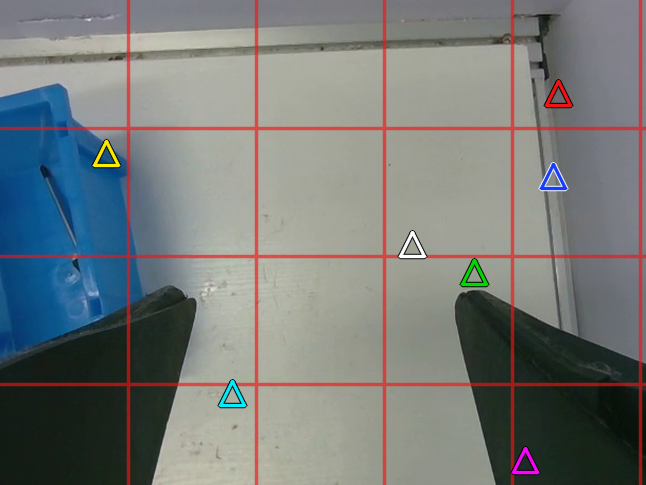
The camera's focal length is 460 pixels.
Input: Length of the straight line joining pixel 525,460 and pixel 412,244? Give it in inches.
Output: 13.7
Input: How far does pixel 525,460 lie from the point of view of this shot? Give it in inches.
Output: 3.9
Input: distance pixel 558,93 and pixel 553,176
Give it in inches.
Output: 3.6
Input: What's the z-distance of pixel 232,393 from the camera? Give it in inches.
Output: 16.8
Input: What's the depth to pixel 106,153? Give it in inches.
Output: 16.0
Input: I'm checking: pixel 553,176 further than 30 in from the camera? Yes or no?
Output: No
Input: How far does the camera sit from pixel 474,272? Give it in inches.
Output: 17.3
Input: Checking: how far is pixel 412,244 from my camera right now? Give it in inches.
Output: 17.4
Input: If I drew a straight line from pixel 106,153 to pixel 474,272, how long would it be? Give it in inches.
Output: 13.9
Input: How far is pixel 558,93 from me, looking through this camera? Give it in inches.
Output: 18.8
